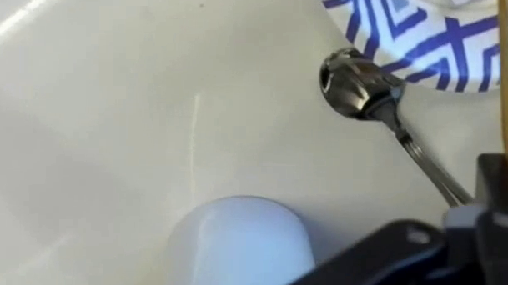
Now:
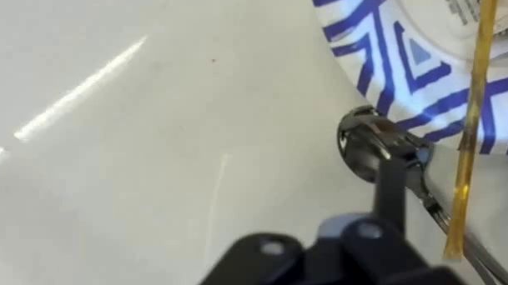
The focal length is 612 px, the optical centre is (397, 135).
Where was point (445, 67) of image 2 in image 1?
[421, 13]
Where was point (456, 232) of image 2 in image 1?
[428, 162]
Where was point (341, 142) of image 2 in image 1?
[325, 83]
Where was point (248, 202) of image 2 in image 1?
[239, 140]
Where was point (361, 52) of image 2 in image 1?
[349, 4]
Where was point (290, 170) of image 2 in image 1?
[277, 110]
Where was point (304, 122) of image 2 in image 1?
[290, 65]
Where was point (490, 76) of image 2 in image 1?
[461, 20]
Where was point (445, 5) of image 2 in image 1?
out of view
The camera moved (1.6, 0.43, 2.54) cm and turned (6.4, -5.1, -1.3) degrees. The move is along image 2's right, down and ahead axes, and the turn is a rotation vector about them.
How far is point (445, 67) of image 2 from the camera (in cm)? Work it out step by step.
In image 1: (421, 13)
Lens distortion: small
Corrected for the turn = (421, 13) rotated by (-6.4, 5.1, 1.3) degrees = (477, 83)
Parallax in x = 477 - 445 = 32 px
Pixels from centre = 477 - 397 = 80 px
Depth = (focal length * move right - pixels from centre * move ahead) / parallax = (612 * 1.6 - 80 * 2.54) / 32 = (979.2 - 203.2) / 32 = 776 / 32 = 24.2 cm
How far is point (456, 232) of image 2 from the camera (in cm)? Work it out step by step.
In image 1: (428, 162)
Lens distortion: small
Corrected for the turn = (428, 162) rotated by (-6.4, 5.1, 1.3) degrees = (482, 233)
Parallax in x = 482 - 456 = 26 px
Pixels from centre = 482 - 397 = 85 px
Depth = (focal length * move right - pixels from centre * move ahead) / parallax = (612 * 1.6 - 85 * 2.54) / 26 = (979.2 - 215.9) / 26 = 763.3 / 26 = 29.4 cm
